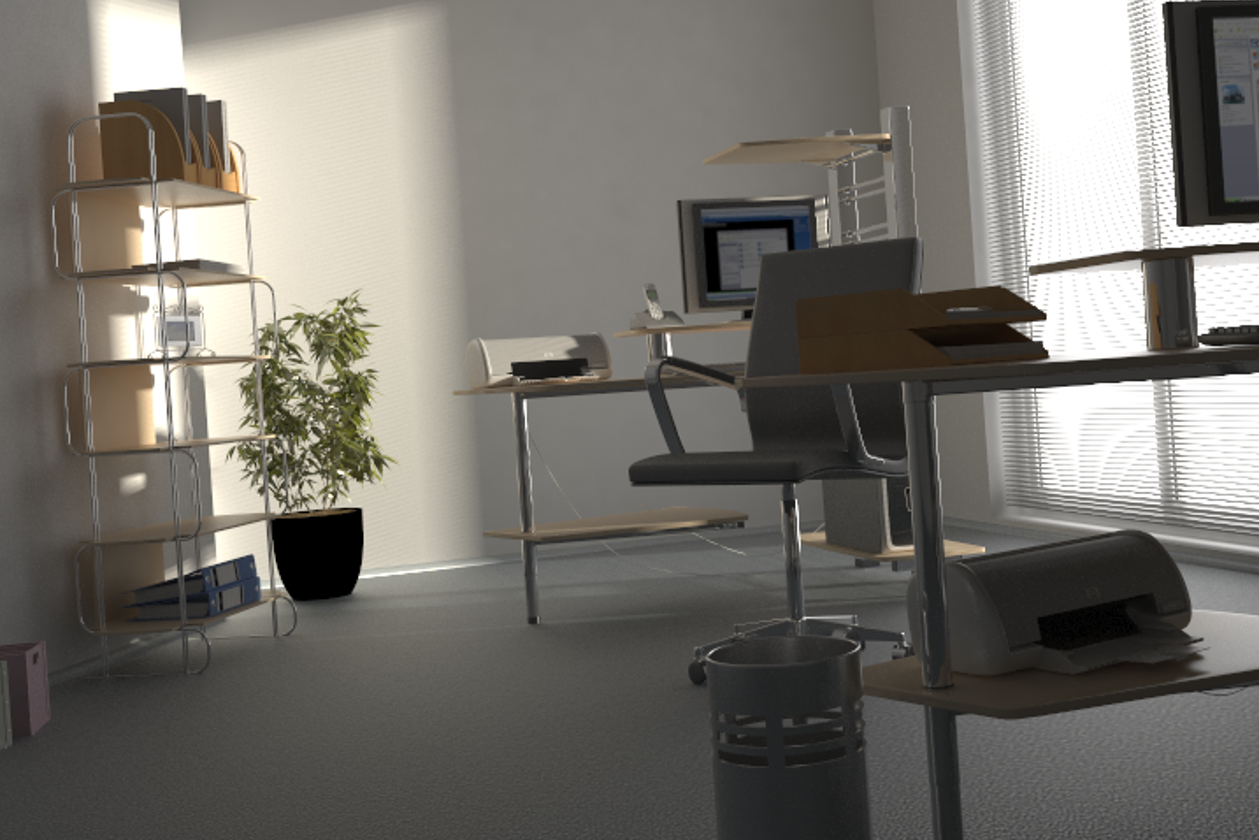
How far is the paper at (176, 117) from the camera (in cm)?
458.9
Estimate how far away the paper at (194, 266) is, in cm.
472.8
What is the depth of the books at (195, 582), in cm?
462.3
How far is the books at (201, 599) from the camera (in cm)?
462.2
